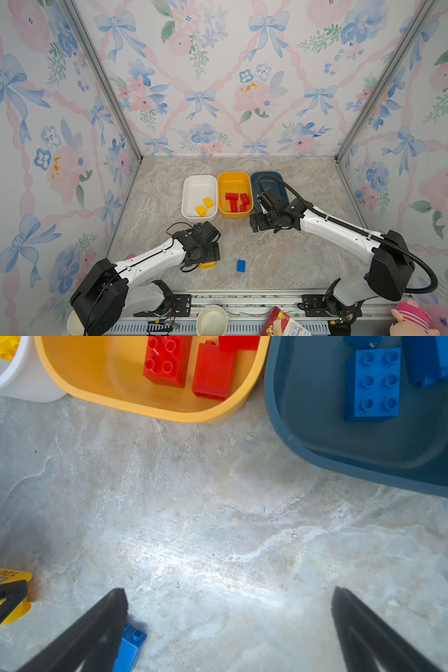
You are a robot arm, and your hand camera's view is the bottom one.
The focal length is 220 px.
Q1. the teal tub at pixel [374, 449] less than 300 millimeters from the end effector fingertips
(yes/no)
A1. Yes.

